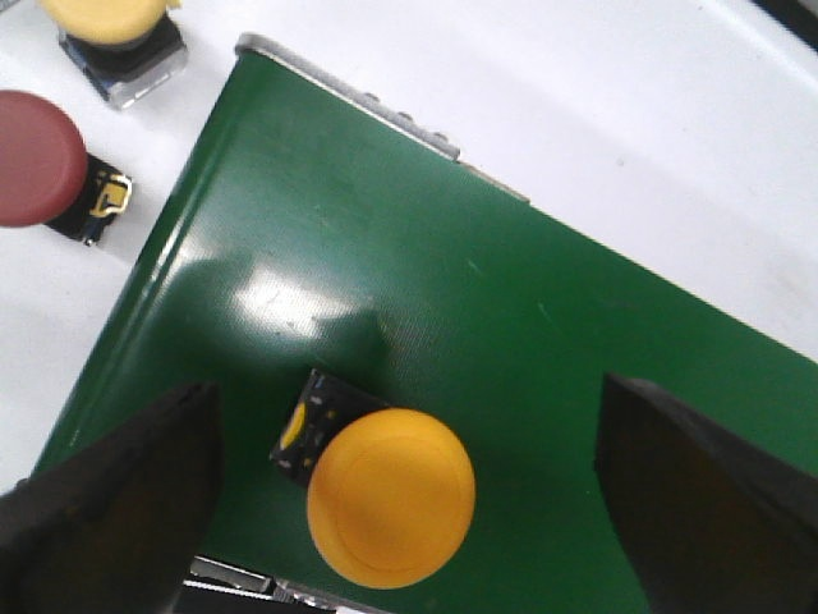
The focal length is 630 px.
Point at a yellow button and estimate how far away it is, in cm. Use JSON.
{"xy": [390, 496], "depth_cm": 14.6}
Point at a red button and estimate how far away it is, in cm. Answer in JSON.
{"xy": [36, 155], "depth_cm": 17.6}
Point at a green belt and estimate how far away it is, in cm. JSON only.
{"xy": [511, 296], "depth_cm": 22.6}
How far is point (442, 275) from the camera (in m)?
0.22
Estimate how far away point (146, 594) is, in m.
0.08
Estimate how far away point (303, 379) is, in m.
0.20
